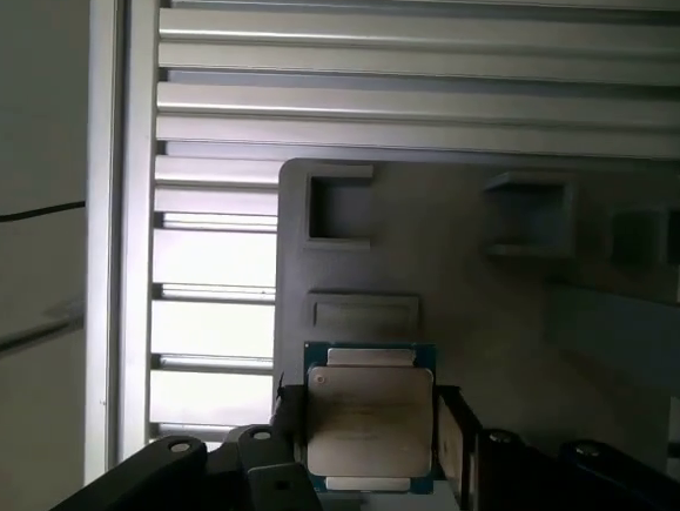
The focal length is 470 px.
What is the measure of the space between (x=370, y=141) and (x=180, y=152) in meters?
0.105

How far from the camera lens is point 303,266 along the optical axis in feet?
0.814

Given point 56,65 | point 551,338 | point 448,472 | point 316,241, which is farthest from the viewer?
point 56,65

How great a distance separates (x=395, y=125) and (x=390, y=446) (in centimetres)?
16.8

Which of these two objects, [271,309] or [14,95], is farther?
[14,95]

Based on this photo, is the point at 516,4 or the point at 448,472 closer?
the point at 448,472

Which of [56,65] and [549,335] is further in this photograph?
[56,65]

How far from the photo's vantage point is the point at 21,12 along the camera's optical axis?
107.4cm

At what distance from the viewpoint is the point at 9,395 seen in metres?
1.107

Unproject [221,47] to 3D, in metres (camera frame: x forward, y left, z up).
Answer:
(0.251, 0.064, 0.113)

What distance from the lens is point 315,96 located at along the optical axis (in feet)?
0.828

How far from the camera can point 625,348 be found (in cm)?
17.5

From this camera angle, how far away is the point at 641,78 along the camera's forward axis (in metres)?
0.253

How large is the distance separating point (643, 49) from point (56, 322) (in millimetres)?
1229

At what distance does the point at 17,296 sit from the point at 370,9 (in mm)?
1185

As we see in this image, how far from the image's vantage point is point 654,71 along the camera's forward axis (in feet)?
0.829

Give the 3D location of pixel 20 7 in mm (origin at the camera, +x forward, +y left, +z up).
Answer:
(1074, 750, 582)

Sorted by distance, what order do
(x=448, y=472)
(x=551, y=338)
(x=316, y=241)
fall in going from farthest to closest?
(x=551, y=338) > (x=316, y=241) > (x=448, y=472)

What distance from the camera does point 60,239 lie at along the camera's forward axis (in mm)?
1094

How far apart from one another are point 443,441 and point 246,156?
0.178m

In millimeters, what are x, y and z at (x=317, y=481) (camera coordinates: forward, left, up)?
(156, 8, -77)

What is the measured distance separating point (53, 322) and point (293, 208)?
1098mm

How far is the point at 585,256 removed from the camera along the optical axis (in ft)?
0.820
